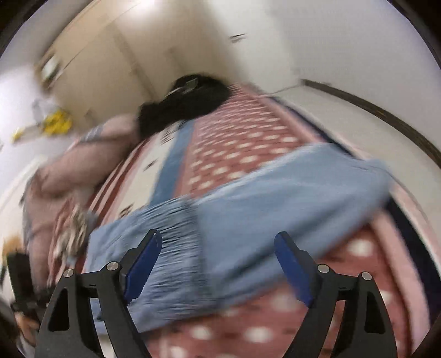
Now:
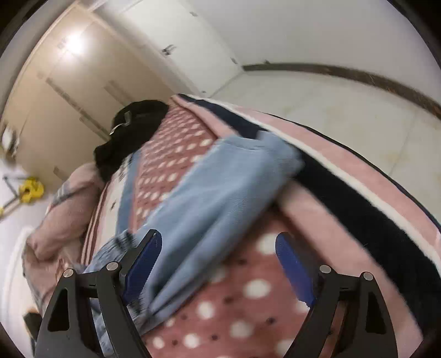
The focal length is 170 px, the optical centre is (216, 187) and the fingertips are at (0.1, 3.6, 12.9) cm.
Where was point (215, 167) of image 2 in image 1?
[313, 166]
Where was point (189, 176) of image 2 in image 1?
[278, 166]
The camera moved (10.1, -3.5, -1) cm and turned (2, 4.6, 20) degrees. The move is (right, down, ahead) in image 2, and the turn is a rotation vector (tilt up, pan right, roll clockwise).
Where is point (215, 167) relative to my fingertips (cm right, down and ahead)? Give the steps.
Match in image 1: (313, 166)
Lens distortion: too large to triangulate
Estimated depth ≈ 21.8 cm
Right of the camera = (x - centre x) · depth / focal length = (215 - 216) · 21.8 / 170 = -0.1 cm
Down from the camera = (y - centre y) · depth / focal length = (167 - 187) · 21.8 / 170 = -2.6 cm
Offset = (right, down, depth) - fingertips = (-0.1, -2.6, 21.8) - (0.1, 3.6, 12.9) = (-0.2, -6.2, 8.9) cm
Between the fingers? no
